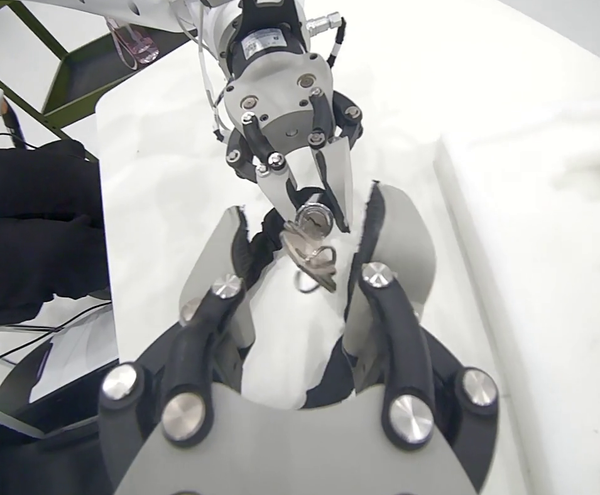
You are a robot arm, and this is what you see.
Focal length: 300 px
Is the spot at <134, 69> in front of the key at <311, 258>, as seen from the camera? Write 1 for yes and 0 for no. 0
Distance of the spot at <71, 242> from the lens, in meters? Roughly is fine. 0.56
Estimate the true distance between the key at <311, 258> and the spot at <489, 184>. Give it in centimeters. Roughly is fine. 18
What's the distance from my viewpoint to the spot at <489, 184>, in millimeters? 228
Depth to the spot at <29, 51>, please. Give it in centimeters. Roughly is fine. 204
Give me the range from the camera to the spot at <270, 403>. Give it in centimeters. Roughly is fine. 26
